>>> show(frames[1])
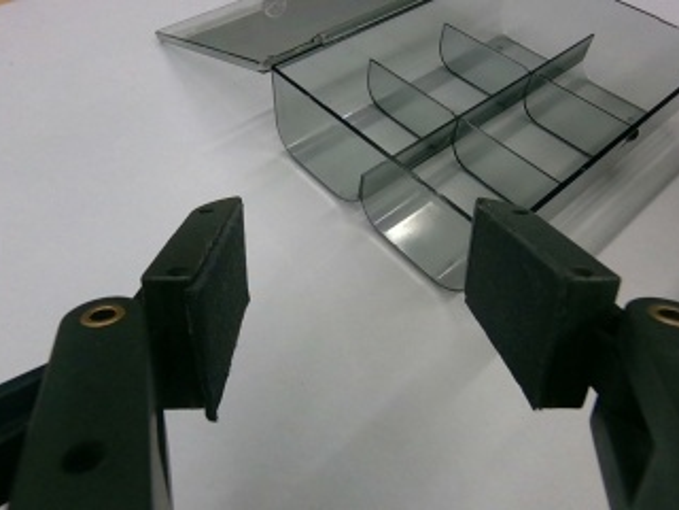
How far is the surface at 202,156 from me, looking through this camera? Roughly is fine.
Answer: ~9 inches
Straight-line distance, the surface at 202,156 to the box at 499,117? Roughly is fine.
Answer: ~6 inches
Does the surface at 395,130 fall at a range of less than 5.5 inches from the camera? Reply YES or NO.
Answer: NO
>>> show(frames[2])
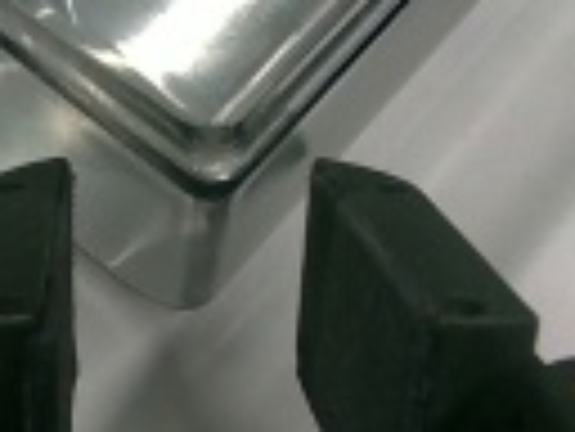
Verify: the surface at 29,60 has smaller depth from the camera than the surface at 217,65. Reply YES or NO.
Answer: YES
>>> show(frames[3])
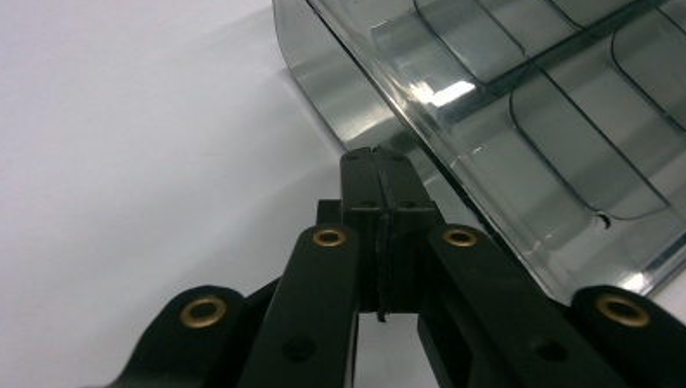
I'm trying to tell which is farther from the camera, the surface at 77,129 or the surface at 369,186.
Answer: The surface at 77,129
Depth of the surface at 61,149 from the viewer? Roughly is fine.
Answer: ~5 inches
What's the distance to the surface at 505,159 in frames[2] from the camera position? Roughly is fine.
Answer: ~6 inches
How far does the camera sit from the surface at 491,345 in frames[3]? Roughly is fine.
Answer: ~2 inches
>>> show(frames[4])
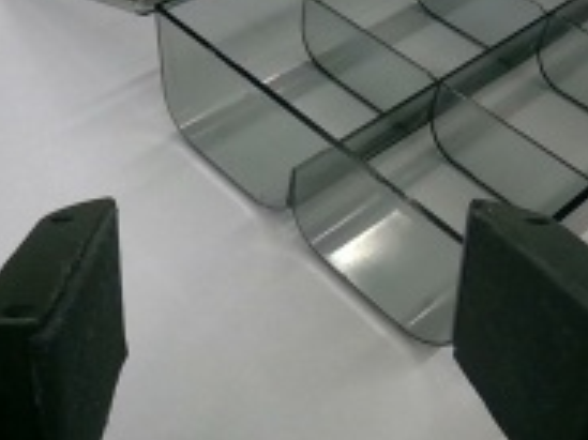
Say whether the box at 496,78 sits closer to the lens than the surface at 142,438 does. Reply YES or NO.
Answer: NO
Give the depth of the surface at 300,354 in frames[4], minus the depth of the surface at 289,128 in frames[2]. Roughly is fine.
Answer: 4 inches
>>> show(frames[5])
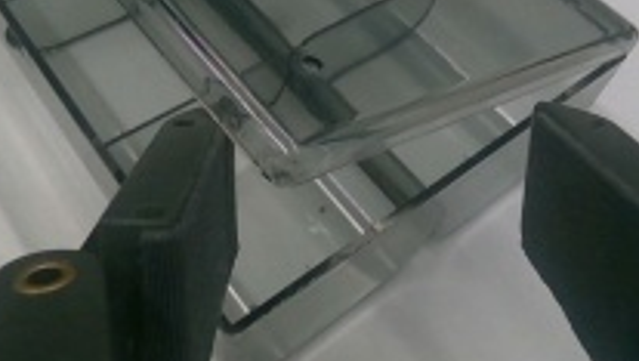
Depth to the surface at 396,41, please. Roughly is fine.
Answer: ~9 inches
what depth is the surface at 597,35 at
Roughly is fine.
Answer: ~7 inches
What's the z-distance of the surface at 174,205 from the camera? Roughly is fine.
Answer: ~3 inches
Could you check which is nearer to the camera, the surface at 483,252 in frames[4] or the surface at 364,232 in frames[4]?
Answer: The surface at 483,252 in frames[4]
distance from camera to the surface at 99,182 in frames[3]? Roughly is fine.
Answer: ~5 inches
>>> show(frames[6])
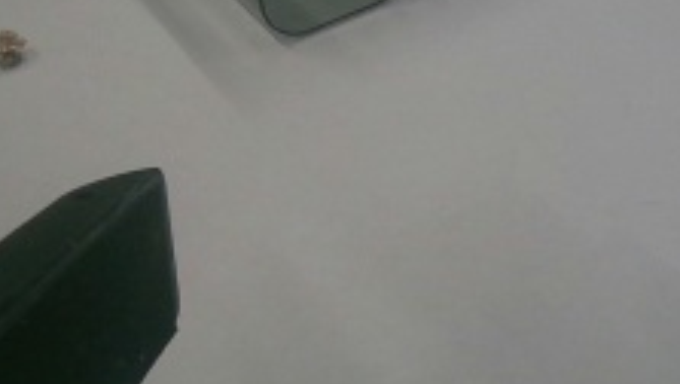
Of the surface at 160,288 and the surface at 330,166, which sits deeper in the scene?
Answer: The surface at 330,166
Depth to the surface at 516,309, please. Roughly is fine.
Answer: ~6 inches
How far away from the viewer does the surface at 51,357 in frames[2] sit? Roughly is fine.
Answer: ~3 inches
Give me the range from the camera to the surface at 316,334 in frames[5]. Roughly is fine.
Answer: ~7 inches
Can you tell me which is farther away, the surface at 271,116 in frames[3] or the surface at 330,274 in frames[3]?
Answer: The surface at 271,116 in frames[3]
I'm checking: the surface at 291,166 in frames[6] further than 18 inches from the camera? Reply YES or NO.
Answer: NO
